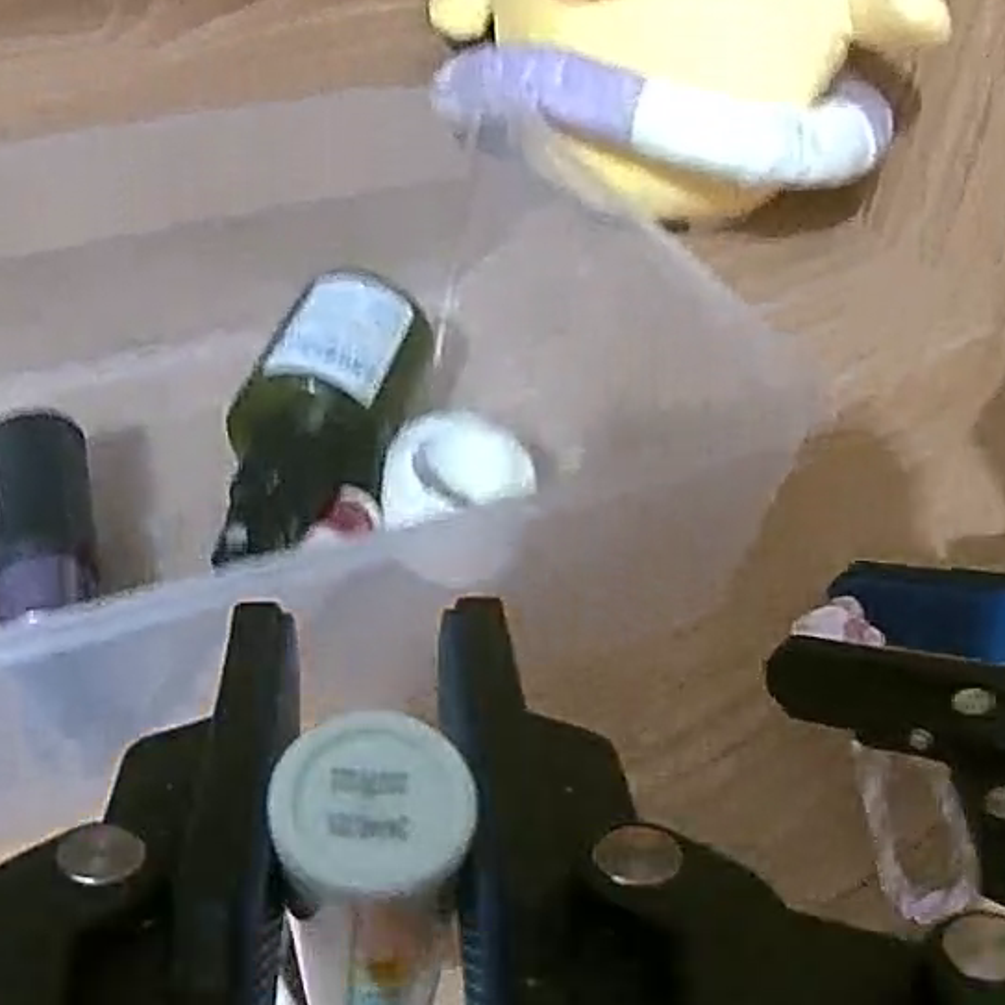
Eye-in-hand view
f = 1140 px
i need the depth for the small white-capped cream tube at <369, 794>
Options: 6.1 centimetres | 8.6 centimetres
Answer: 8.6 centimetres
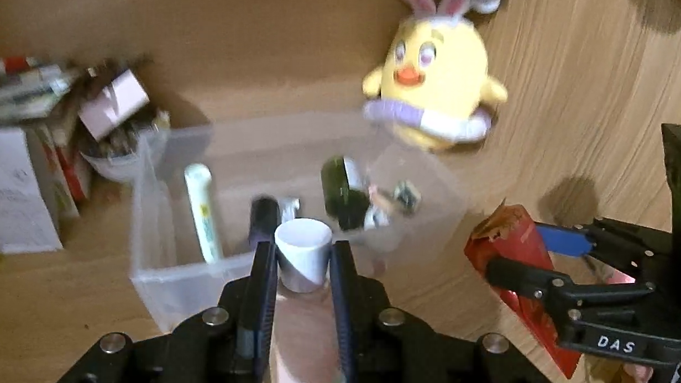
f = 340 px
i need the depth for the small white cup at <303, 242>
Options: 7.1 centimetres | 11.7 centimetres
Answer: 11.7 centimetres
